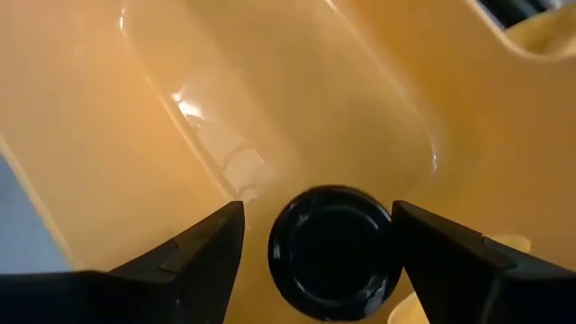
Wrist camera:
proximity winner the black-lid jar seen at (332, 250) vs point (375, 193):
black-lid jar seen at (332, 250)
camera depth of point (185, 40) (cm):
21.3
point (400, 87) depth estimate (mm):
201
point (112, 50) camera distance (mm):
209
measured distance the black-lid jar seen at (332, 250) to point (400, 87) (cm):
14.5
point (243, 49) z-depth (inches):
8.3
